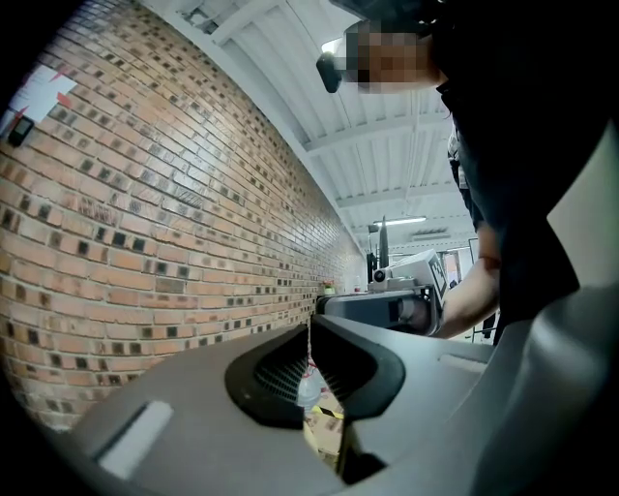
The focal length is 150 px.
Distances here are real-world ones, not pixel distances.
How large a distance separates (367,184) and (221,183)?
7.251 feet

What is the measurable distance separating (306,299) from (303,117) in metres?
1.88

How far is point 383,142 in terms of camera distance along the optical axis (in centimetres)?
141.2

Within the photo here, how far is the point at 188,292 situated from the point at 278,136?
1311 mm

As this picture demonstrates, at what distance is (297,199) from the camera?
1.32 meters

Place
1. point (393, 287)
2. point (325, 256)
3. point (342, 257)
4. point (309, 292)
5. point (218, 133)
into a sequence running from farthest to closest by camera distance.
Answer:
1. point (342, 257)
2. point (325, 256)
3. point (309, 292)
4. point (218, 133)
5. point (393, 287)

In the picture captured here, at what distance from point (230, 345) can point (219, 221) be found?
0.71m

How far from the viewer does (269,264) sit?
3.105 ft

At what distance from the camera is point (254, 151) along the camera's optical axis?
84.8 cm

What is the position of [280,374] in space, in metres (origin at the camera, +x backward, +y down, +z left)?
(-0.071, 0.077, 0.017)

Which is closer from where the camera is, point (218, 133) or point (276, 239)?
point (218, 133)

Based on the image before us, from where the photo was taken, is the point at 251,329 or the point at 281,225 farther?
the point at 281,225

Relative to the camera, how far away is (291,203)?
122.8 centimetres

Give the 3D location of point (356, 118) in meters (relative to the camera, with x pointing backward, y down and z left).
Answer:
(-1.203, -1.343, -0.485)

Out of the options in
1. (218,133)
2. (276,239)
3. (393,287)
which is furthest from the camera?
(276,239)

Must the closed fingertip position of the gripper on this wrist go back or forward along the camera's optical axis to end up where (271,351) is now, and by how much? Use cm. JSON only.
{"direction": "back", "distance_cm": 4.2}

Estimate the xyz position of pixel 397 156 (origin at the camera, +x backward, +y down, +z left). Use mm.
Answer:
(-1566, -1181, -1135)

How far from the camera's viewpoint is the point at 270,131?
0.99 m

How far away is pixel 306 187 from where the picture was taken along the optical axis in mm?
1497

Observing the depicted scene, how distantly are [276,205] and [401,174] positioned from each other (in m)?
2.01

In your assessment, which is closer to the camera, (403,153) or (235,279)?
(235,279)

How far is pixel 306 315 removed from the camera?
132.6 centimetres

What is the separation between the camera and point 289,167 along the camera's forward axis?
1.23 m

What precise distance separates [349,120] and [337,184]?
3.621 feet

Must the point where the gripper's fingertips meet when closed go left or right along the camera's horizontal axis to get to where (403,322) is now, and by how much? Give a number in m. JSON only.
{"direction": "right", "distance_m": 0.100}

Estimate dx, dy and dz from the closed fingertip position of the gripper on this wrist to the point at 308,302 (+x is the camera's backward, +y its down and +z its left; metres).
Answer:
(-1.266, 0.492, 0.027)

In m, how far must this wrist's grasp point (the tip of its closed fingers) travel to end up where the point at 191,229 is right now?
0.66
